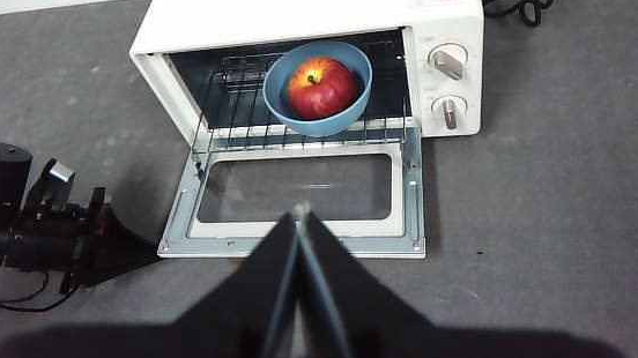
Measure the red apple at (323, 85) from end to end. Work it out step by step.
Physical span ≈ 6.8 cm
Edges: (295, 108), (346, 68)
Span in pixels = √((346 − 295)² + (108 − 68)²) = 65 px
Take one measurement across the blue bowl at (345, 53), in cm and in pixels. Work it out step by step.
Physical span ≈ 10.5 cm
Edges: (288, 53), (355, 120)
Span in pixels = √((355 − 288)² + (120 − 53)²) = 95 px
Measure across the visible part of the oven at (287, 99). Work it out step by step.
Physical span ≈ 35.5 cm
Edges: (168, 116), (481, 72)
Span in pixels = √((481 − 168)² + (116 − 72)²) = 316 px
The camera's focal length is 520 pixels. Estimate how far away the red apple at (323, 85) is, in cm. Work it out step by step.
Distance = focal length × physical span / span in pixels = 520 × 6.8 / 65 = 54.4 cm
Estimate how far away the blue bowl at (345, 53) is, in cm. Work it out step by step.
Distance = focal length × physical span / span in pixels = 520 × 10.5 / 95 = 57.5 cm
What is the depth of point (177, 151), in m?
0.72
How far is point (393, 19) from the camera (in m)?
0.48
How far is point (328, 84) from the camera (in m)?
0.53
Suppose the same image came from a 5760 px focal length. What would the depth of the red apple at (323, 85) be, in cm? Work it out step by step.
Distance = focal length × physical span / span in pixels = 5760 × 6.8 / 65 = 602.6 cm
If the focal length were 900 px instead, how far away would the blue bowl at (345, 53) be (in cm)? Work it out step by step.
Distance = focal length × physical span / span in pixels = 900 × 10.5 / 95 = 99.5 cm
